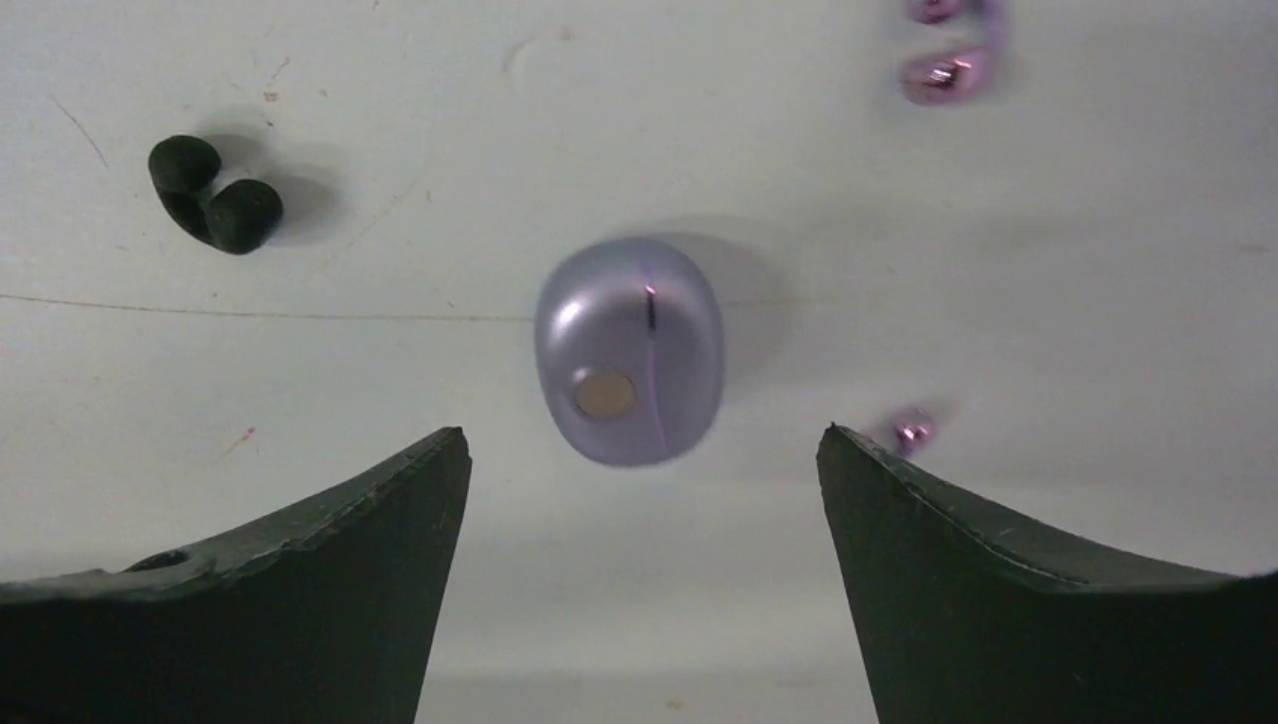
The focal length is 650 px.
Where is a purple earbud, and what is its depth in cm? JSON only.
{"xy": [947, 71], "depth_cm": 14.5}
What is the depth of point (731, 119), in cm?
15.3
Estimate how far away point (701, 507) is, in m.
0.226
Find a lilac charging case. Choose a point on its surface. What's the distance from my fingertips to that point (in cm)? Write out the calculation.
Where the fingertips would meet: pixel (642, 439), depth ≈ 14.9 cm
Lilac charging case: pixel (629, 352), depth ≈ 15.6 cm
Ahead = object depth − fingertip depth = 15.6 − 14.9 = 0.7 cm
Right of the fingertips ≈ -0.3 cm
Down from the fingertips ≈ -2.0 cm
Distance = √(ahead² + right² + down²) = √(0.7² + (-0.3)² + (-2.0)²) = 2.1 cm
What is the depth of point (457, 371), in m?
0.182
